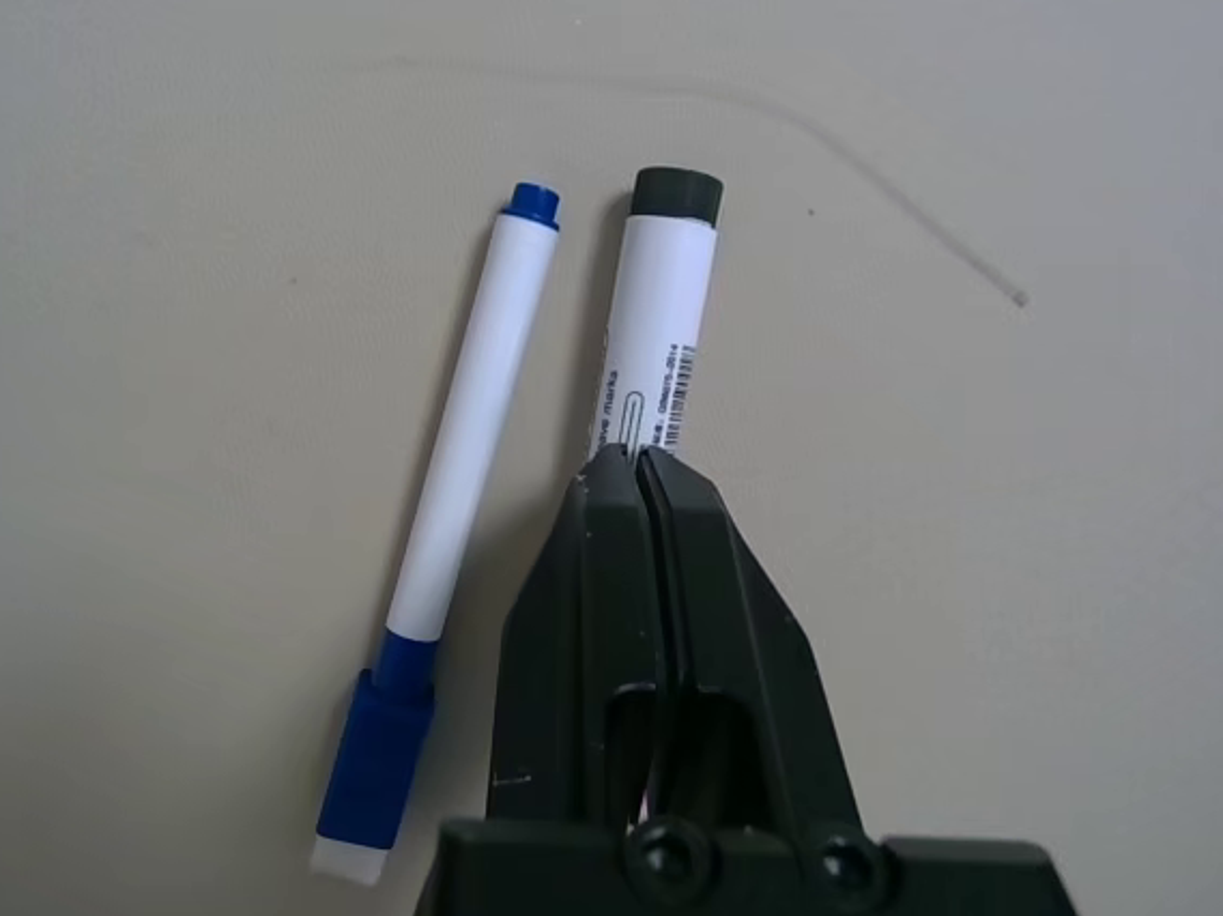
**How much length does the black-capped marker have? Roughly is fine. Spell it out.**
Four centimetres

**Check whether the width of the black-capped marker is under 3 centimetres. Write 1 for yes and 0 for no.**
1

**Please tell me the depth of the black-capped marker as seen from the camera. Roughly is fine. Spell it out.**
Thirteen centimetres

